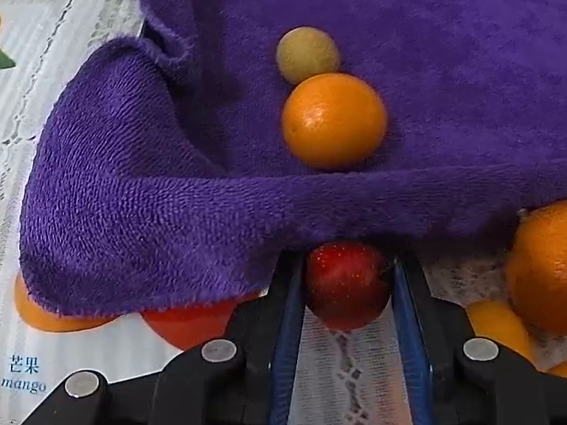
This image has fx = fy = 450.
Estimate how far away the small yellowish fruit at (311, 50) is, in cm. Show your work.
Real size ~ 2.4 cm
Edge pixels: (276, 63), (335, 43)
Size in the image = sqrt((335 - 276)**2 + (63 - 43)**2) = 62 px
Depth = focal length * real size / size in the image = 450 * 2.4 / 62 = 17.4 cm
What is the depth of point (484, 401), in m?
0.066
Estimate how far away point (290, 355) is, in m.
0.084
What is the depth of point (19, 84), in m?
0.167
